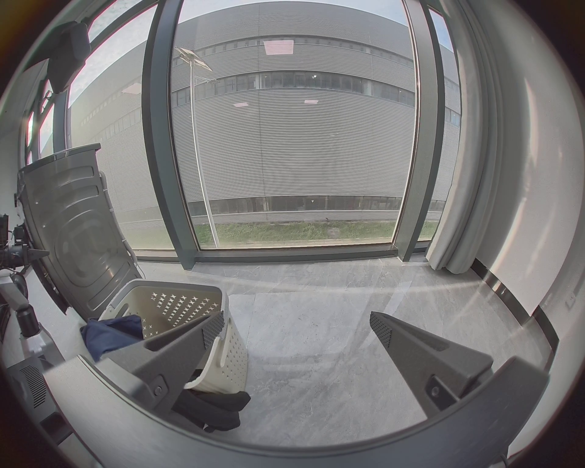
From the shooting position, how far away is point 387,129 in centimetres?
73.0

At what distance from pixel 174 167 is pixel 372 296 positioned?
1.319 meters

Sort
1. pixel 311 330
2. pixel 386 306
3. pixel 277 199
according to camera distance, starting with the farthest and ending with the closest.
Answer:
pixel 277 199 → pixel 386 306 → pixel 311 330

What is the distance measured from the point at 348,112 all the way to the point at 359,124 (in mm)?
88

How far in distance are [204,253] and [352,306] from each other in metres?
0.987

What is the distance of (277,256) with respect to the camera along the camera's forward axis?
1.007 m

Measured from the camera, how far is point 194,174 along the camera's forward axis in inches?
31.89

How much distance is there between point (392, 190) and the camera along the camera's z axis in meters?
0.910

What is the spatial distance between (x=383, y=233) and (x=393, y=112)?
798 millimetres

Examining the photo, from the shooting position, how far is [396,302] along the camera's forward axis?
0.698m

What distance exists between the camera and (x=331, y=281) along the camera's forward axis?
33.89 inches

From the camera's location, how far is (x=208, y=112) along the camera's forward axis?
0.651 metres

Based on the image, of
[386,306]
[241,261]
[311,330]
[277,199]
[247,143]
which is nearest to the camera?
[311,330]

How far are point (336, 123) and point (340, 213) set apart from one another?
0.526 metres

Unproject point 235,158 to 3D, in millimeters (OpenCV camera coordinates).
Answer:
(-313, -407, 789)

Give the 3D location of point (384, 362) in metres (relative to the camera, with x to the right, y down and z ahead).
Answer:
(0.350, 0.496, 0.451)

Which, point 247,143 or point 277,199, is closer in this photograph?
point 247,143

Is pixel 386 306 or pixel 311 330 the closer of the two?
pixel 311 330

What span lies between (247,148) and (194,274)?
2.713ft

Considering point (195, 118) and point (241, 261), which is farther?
point (241, 261)

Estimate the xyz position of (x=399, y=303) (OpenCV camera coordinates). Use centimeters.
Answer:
(55.4, 36.3, 68.7)

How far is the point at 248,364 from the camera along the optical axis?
1.561 feet

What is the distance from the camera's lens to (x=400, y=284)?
0.803 m
